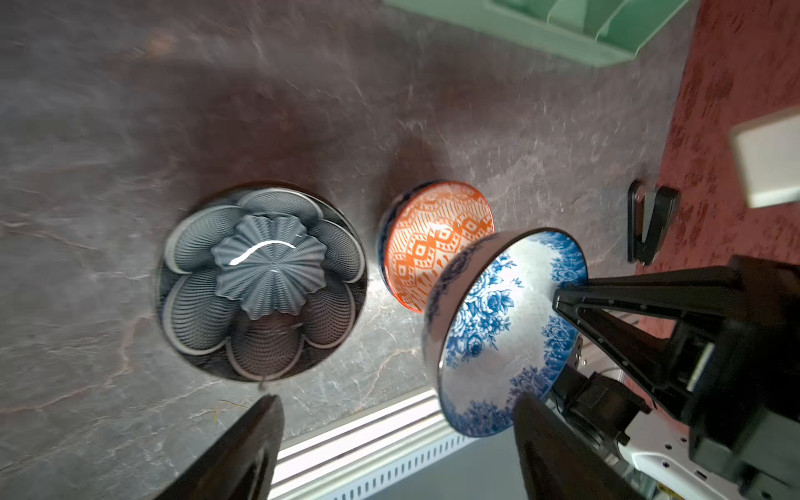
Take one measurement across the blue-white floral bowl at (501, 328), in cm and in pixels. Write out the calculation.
Actual size ≈ 11.3 cm
Opposite edges: (479, 438), (518, 230)
Apparent size = √((518 − 479)² + (438 − 230)²) = 212 px
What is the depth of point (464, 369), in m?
0.185
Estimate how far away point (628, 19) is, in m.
0.335
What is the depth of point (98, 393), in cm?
22.7
